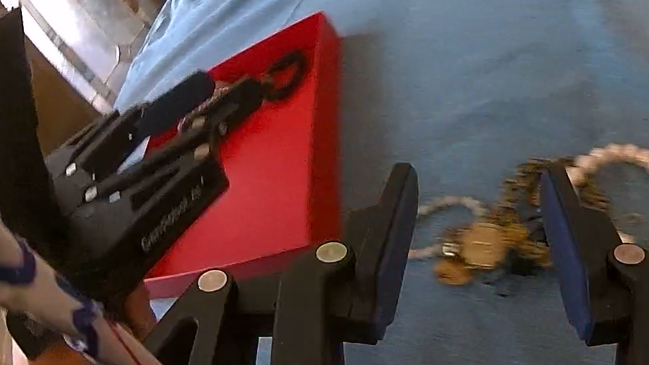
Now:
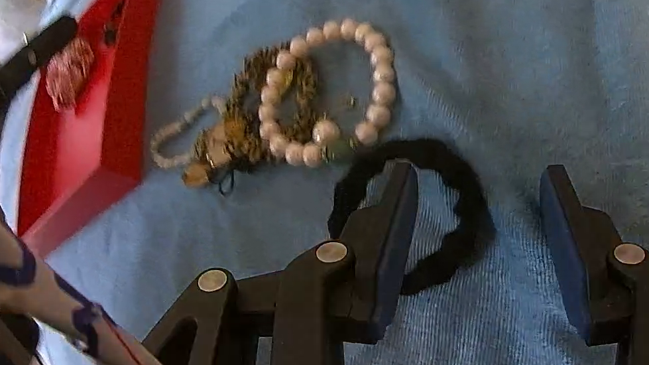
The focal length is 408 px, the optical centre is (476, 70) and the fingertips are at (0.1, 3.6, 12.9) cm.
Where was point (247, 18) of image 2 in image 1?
[495, 119]
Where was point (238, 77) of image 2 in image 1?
[512, 182]
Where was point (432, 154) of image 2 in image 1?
out of view
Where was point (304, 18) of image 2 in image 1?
[576, 134]
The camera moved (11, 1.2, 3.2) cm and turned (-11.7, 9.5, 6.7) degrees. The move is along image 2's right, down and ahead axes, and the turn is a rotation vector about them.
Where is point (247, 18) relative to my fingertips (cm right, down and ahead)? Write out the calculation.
Same point in image 1: (495, 119)
Lens distortion: too large to triangulate
Estimated depth ~ 22.2 cm
Right of the camera ~ -14.1 cm
Down from the camera ~ -3.2 cm
From the fingertips = (right, down, depth) - fingertips = (-14.1, -3.2, 22.2) - (0.1, 3.6, 12.9) = (-14.2, -6.8, 9.3) cm
Between the fingers? no
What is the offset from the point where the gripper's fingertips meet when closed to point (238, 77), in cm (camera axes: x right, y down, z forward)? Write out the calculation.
Same point in image 1: (512, 182)
Lens distortion: too large to triangulate
Estimated depth ~ 18.3 cm
Right of the camera ~ -12.2 cm
Down from the camera ~ 0.4 cm
From the fingertips = (right, down, depth) - fingertips = (-12.2, 0.4, 18.3) - (0.1, 3.6, 12.9) = (-12.3, -3.2, 5.4) cm
Between the fingers? no
